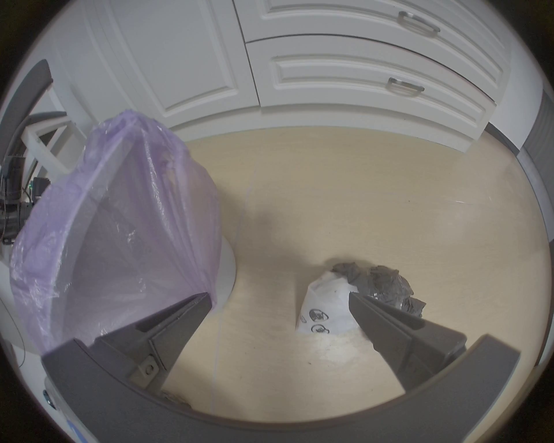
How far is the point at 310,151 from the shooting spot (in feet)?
1.202

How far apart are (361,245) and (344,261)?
44mm

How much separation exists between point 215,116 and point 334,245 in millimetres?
517

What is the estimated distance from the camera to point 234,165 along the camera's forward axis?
383 mm

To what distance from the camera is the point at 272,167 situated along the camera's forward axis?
1.172 feet

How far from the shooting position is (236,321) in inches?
8.63

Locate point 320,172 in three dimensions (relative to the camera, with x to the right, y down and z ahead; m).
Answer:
(0.101, -0.112, 0.328)

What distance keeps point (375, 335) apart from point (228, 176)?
1.308ft

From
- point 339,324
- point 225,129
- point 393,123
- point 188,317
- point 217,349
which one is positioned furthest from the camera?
point 225,129

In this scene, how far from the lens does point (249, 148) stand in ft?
1.340

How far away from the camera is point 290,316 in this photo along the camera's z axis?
0.212 m

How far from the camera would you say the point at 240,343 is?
199 mm

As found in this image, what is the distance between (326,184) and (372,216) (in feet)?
0.388

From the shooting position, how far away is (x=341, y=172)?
32.0 centimetres

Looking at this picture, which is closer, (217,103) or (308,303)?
(308,303)

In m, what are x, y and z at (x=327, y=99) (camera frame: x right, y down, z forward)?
(0.135, -0.329, 0.321)

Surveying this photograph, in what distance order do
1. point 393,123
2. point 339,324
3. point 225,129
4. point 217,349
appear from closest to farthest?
point 339,324 < point 217,349 < point 393,123 < point 225,129

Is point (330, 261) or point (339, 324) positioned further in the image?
point (330, 261)

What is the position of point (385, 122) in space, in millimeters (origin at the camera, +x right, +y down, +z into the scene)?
(331, -305, 342)

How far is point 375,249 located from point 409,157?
12.60 inches

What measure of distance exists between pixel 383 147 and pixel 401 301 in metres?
0.401

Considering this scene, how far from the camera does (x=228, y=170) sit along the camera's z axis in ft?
1.244

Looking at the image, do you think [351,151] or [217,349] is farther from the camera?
[351,151]
